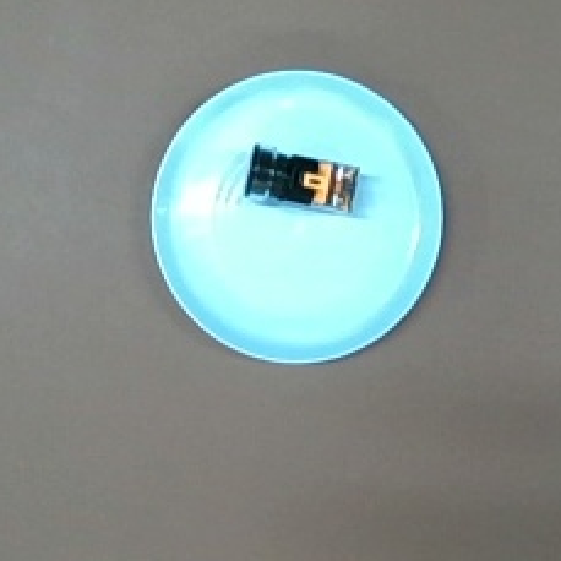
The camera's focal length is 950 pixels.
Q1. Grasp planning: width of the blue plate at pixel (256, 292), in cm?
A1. 18.8 cm

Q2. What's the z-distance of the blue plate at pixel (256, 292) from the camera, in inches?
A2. 24.5 in

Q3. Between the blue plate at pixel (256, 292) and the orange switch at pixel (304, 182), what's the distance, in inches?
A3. 3.2 in

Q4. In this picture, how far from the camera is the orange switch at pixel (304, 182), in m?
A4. 0.584 m

